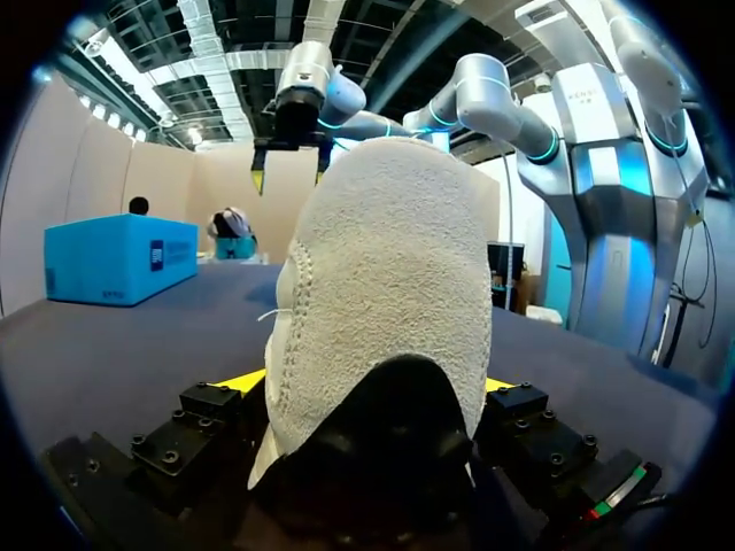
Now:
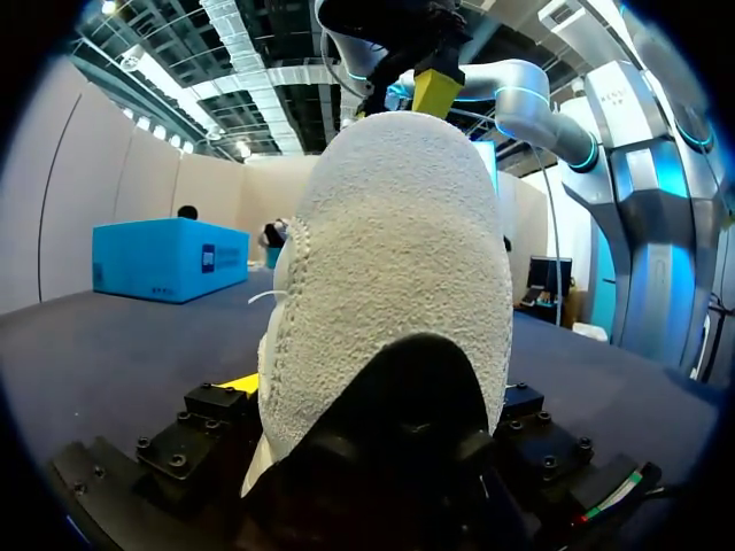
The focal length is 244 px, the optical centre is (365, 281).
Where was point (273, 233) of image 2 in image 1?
[222, 222]
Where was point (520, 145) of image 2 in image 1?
[475, 134]
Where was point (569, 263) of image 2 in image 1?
[521, 248]
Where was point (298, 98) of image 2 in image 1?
[253, 83]
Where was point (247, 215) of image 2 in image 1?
[196, 205]
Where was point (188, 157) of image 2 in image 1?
[140, 146]
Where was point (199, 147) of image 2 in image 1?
[151, 135]
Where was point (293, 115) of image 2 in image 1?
[246, 100]
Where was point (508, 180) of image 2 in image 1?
[460, 168]
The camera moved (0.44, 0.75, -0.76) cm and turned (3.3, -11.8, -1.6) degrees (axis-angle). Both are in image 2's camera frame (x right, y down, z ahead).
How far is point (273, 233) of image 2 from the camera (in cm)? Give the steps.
Match in image 1: (222, 222)
Lens distortion: too large to triangulate
Depth ≈ 175.3 cm
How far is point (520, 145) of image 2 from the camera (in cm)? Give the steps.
Match in image 1: (475, 134)
Lens distortion: too large to triangulate
Depth ≈ 351.2 cm
